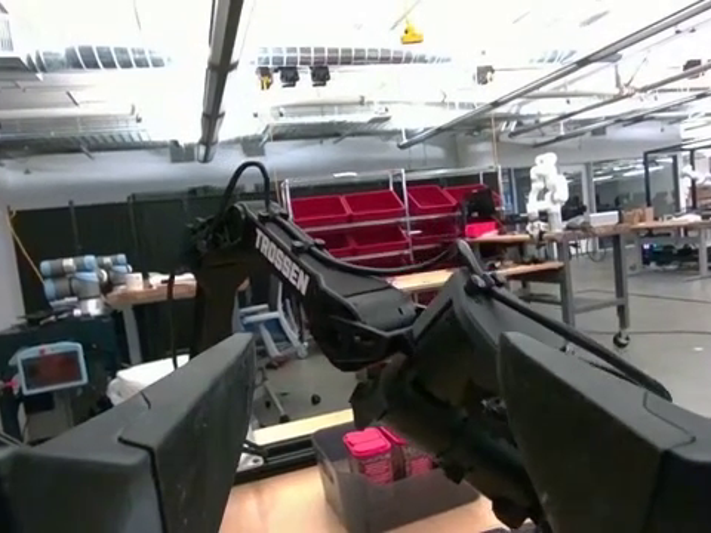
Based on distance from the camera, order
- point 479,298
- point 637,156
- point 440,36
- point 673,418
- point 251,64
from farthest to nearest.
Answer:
point 637,156 → point 440,36 → point 251,64 → point 479,298 → point 673,418

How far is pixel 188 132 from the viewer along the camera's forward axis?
4.939m

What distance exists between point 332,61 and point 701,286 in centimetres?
456.9

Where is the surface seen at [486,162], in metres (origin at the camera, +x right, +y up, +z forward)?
(1.542, 1.236, 5.754)

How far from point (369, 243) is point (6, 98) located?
340.4 centimetres

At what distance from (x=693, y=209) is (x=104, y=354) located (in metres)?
5.992

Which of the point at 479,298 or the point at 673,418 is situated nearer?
the point at 673,418

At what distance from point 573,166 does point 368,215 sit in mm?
2895

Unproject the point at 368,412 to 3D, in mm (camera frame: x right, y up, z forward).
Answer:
(9, -108, 353)

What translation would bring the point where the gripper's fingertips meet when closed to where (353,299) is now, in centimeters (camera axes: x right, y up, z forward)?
(-0.7, -0.6, 25.2)

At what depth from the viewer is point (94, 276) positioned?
2106mm

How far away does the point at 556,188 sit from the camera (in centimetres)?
343.4

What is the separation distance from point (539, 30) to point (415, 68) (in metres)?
1.181

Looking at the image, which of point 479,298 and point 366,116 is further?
point 366,116

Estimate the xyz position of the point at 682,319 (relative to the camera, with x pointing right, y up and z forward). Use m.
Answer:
(2.784, -0.450, 4.197)

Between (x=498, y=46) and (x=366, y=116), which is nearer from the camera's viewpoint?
(x=498, y=46)

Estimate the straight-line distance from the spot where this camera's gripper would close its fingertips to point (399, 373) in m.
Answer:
0.232

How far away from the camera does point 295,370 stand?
367.1cm

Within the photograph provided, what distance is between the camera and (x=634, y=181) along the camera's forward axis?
18.439ft

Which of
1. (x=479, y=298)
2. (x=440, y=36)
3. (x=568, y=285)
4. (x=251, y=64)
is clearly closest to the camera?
(x=479, y=298)

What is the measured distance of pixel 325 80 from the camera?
440.8 cm

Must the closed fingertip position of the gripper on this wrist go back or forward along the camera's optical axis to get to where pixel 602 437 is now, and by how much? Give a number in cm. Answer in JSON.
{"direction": "back", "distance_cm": 3.8}

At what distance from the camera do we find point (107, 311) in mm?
2252

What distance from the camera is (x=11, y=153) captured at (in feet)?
15.371

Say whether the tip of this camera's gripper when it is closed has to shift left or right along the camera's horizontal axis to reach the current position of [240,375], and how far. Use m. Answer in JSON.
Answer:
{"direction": "left", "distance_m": 0.027}

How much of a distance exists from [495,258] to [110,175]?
402.0 centimetres

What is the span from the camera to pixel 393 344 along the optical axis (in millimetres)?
326
